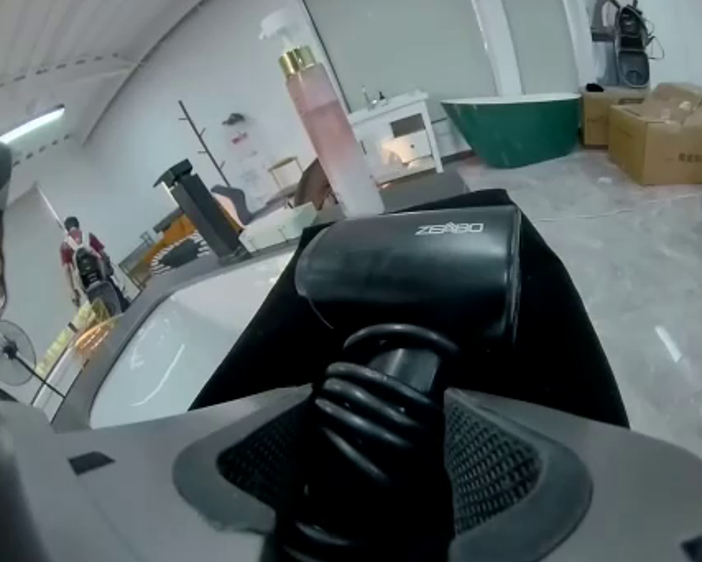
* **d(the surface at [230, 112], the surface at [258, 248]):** 3.0 metres.
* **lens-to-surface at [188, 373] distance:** 0.4 metres.
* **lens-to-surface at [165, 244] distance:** 3.6 metres.
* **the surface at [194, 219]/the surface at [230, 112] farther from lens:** The surface at [230, 112].
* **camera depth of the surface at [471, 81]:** 1.9 metres.
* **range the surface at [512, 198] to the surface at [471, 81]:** 1.5 metres.
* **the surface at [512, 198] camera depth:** 1.5 metres.
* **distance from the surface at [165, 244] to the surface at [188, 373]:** 4.2 metres.
